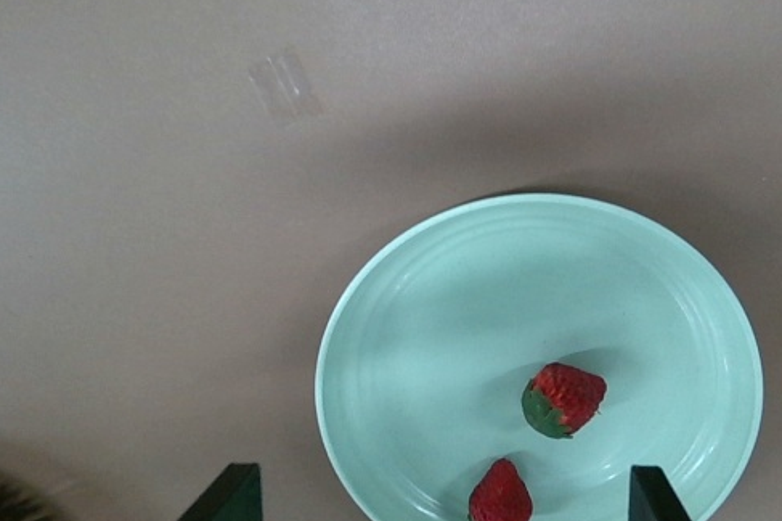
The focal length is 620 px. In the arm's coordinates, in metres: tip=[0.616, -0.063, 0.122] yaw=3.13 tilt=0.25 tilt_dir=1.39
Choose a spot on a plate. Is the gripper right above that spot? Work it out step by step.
Plate: at (505, 285)
Where the gripper would land: (475, 290)
Gap right in the picture ≈ 0.014 m
Gap up in the picture ≈ 0.002 m
Picture right, in the arm's axes = (cos(yaw), sin(yaw)) = (cos(3.13), sin(3.13)) = (-1.000, 0.012)
Picture up, in the arm's axes = (-sin(yaw), cos(yaw)) = (-0.012, -1.000)
Move = gap right × picture right + gap up × picture up = 0.014 × (-1.000, 0.012) + 0.002 × (-0.012, -1.000) = (-0.014, -0.002) m
New position = tip + move = (0.616, -0.063) + (-0.014, -0.002) = (0.602, -0.065) m
Length of the move = √((-0.014)² + (-0.002)²) = 0.014 m
Lined up (within 0.02 m)? 0.014 < 0.02, so yes
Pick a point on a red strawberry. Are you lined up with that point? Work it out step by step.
Red strawberry: at (501, 502)
Where the gripper would land: (475, 290)
Gap right in the picture ≈ 0.012 m
Gap up in the picture ≈ -0.099 m
Picture right, in the arm's axes = (cos(yaw), sin(yaw)) = (cos(3.13), sin(3.13)) = (-1.000, 0.012)
Picture up, in the arm's axes = (-sin(yaw), cos(yaw)) = (-0.012, -1.000)
Move = gap right × picture right + gap up × picture up = 0.012 × (-1.000, 0.012) + (-0.099) × (-0.012, -1.000) = (-0.011, 0.099) m
New position = tip + move = (0.616, -0.063) + (-0.011, 0.099) = (0.605, 0.036) m
Length of the move = √((-0.011)² + 0.099²) = 0.100 m
Lined up (within 0.02 m)? 0.100 ≥ 0.02, so no
